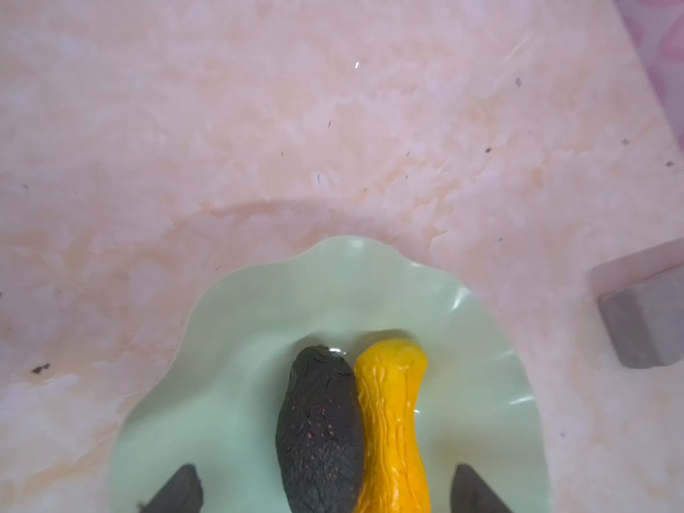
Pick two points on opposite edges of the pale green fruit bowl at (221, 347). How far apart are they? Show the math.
True span ≈ 22.1 cm
Edges: (126, 419), (540, 419)
Apparent span = 540 - 126 = 414 px
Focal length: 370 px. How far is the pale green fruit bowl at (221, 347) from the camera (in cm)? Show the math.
Depth = focal length * true span / apparent span = 370 * 22.1 / 414 = 19.8 cm
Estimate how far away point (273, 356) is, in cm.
22.0
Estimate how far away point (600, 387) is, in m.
0.315
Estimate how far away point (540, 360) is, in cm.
30.3
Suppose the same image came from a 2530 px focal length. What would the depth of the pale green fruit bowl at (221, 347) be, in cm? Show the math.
Depth = focal length * true span / apparent span = 2530 * 22.1 / 414 = 135.1 cm
